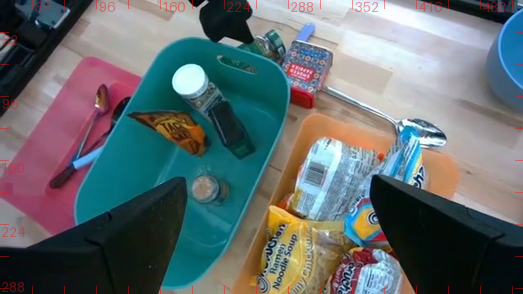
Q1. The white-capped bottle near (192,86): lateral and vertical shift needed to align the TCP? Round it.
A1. left by 10 cm, then up by 1 cm

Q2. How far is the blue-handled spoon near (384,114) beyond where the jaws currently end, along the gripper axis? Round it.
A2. 29 cm

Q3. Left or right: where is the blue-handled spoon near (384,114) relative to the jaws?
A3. right

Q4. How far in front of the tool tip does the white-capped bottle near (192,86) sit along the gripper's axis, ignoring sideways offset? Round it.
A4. 24 cm

